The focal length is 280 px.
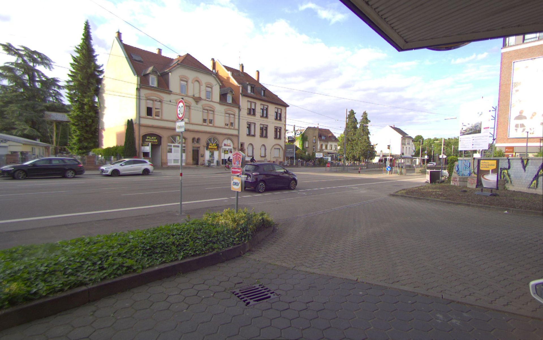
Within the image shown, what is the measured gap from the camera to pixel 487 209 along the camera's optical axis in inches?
355

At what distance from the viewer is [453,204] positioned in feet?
33.0

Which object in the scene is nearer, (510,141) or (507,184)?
(507,184)

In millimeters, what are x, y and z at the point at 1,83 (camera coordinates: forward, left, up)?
(63911, 62348, 19513)

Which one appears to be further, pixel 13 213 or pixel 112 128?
pixel 112 128

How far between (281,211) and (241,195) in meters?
3.85

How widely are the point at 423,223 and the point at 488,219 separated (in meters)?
1.97

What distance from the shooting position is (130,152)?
31784mm

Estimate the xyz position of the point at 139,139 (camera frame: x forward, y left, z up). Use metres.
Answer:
(32.96, 15.87, 3.67)

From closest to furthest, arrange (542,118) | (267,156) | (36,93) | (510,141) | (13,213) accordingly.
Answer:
(13,213)
(542,118)
(510,141)
(267,156)
(36,93)

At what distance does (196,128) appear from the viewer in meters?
38.6

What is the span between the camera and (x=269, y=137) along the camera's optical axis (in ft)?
166

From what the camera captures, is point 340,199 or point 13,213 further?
point 340,199

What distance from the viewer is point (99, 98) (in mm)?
39592

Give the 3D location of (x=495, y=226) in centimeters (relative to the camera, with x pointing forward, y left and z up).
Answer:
(671, -535, -126)

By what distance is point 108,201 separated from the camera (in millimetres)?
10354

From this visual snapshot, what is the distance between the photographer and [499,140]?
3288 centimetres

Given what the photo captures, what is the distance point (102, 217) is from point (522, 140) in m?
40.7

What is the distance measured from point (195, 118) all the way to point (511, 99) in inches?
1525

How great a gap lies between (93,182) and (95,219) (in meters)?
10.3

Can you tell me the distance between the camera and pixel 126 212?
880 cm

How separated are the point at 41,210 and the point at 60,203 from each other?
1140 millimetres

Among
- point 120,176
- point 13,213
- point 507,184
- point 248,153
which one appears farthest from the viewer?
point 248,153
